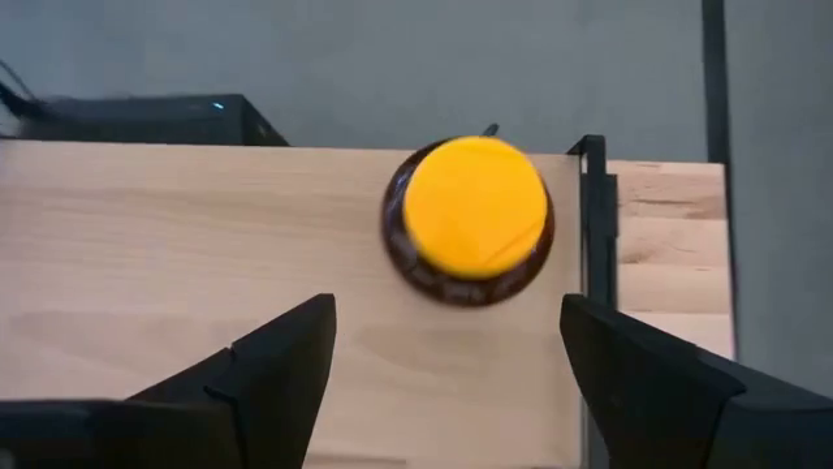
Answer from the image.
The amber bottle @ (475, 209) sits 14 cm from the camera.
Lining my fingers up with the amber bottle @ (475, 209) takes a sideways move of 1 cm to the right.
